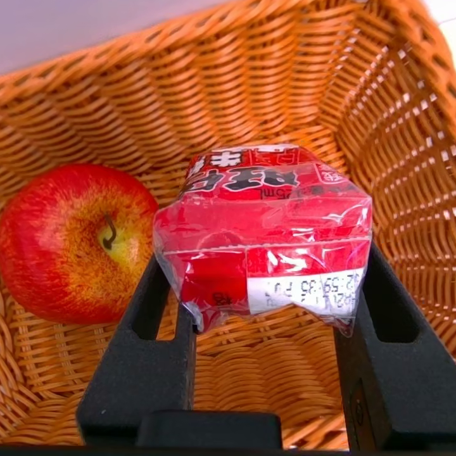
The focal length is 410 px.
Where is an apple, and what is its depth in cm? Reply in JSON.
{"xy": [78, 244], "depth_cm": 17.8}
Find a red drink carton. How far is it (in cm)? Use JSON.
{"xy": [257, 221], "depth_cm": 8.1}
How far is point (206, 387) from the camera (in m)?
0.211
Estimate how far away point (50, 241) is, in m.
0.174
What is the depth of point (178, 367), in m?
0.074
